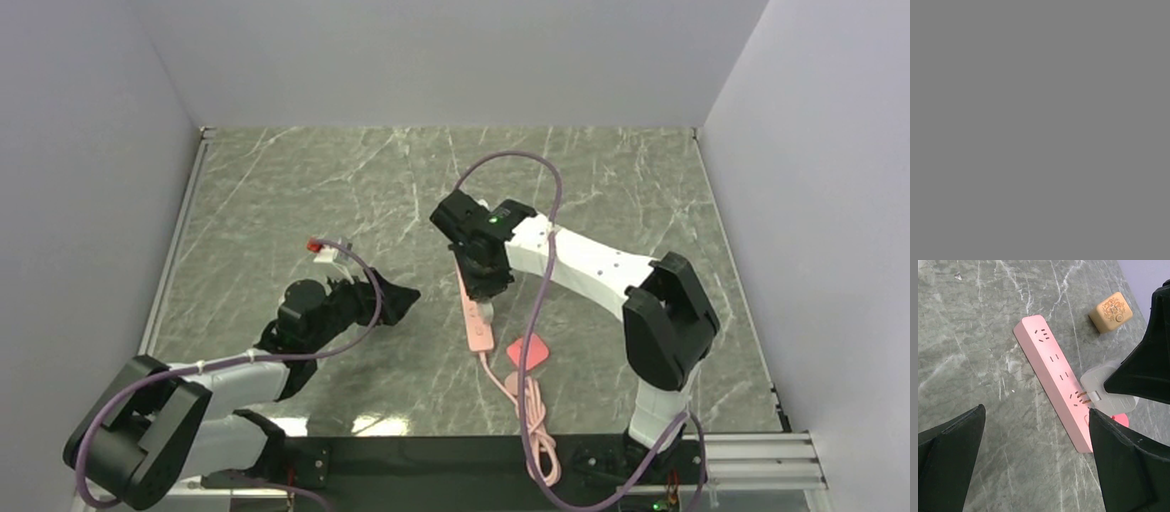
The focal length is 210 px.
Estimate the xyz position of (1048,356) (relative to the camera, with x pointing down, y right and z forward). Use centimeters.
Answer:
(-3.9, 0.6, 27.3)

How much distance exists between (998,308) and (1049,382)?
4.88 inches

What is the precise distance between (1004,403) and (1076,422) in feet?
0.316

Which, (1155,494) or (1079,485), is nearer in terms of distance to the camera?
(1155,494)

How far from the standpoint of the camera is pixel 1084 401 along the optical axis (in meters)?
0.288

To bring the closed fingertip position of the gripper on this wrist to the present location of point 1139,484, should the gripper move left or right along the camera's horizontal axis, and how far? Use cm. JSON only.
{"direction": "right", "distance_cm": 3.8}

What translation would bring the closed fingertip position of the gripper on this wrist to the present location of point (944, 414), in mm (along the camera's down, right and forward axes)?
(9, -90, 48)

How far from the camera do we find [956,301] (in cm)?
24.5

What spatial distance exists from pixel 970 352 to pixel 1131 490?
0.695ft

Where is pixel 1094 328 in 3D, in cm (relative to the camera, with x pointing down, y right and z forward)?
(-12.2, 10.6, 43.3)

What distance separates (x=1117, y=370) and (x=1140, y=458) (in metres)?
0.162

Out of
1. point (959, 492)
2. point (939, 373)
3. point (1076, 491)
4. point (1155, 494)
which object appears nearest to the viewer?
point (1155, 494)

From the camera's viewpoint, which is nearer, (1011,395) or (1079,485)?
(1011,395)

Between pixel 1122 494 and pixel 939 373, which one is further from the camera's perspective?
pixel 939 373

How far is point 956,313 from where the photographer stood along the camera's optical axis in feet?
0.785

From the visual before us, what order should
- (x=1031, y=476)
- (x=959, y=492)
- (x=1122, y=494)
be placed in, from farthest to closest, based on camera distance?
(x=1031, y=476) > (x=959, y=492) > (x=1122, y=494)

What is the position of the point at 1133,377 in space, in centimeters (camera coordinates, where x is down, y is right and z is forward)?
(-0.8, 9.1, 20.8)

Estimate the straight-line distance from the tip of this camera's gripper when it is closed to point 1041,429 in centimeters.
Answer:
12.0

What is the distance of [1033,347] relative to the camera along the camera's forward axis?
0.266m

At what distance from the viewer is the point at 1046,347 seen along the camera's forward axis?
10.89 inches

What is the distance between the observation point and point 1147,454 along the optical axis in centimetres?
6.8

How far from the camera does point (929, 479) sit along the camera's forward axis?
0.260ft

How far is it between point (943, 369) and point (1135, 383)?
19.7cm

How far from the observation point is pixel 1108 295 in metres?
0.541

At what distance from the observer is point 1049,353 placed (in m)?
0.276

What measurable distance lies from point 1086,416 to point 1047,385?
0.070 meters

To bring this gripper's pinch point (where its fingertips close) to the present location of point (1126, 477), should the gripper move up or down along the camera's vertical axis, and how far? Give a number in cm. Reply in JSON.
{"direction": "down", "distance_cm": 1.7}
